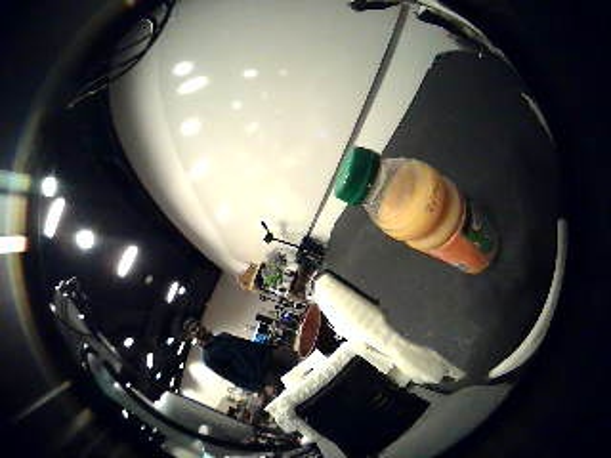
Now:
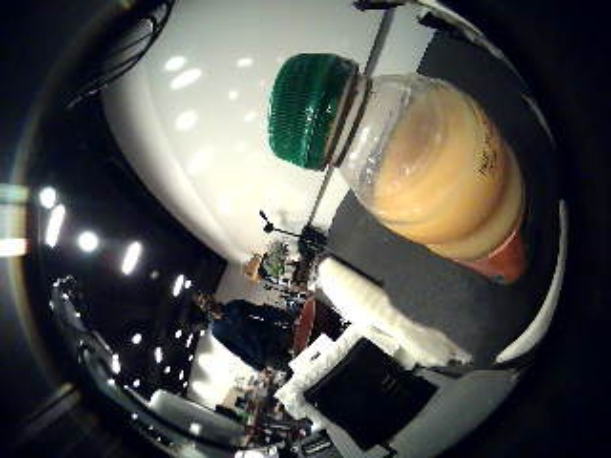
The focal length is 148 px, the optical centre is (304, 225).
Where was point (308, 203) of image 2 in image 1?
[308, 215]
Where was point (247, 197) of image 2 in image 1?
[247, 206]
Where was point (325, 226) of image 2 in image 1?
[324, 237]
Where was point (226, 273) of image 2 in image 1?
[221, 282]
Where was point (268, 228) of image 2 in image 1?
[268, 238]
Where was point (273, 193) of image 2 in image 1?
[274, 204]
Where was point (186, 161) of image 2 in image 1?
[189, 168]
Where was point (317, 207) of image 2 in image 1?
[317, 219]
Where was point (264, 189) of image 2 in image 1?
[266, 200]
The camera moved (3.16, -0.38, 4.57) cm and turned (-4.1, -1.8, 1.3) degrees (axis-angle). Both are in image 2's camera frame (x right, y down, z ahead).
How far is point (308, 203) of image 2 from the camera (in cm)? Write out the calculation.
Match in image 1: (308, 215)
Lens distortion: small
With the camera's turn undone = (308, 215) rotated by (4.1, 1.8, -1.3) degrees = (312, 204)
Parallax in x = 312 - 308 = 4 px, too small to triangulate
Depth ≈ 107.3 cm
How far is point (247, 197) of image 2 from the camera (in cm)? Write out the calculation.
Match in image 1: (247, 206)
Lens distortion: small
With the camera's turn undone = (247, 206) rotated by (4.1, 1.8, -1.3) degrees = (251, 197)
Parallax in x = 251 - 247 = 4 px, too small to triangulate
Depth ≈ 126.1 cm
